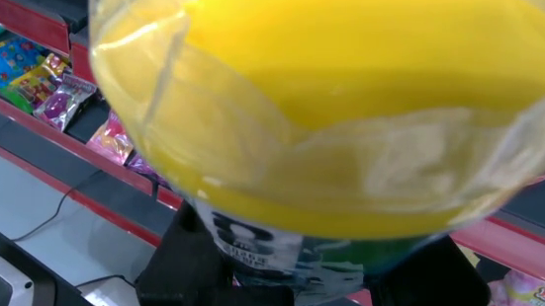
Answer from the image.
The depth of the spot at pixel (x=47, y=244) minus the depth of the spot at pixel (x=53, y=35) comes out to 70.4 centimetres.
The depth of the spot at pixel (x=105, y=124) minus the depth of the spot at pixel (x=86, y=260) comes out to -29.5 centimetres.
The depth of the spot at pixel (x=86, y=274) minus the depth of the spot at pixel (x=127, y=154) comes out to 30.7 centimetres.
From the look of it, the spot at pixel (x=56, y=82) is 82.8 centimetres from the camera.
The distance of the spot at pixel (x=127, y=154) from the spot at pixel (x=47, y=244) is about 62.6 centimetres.
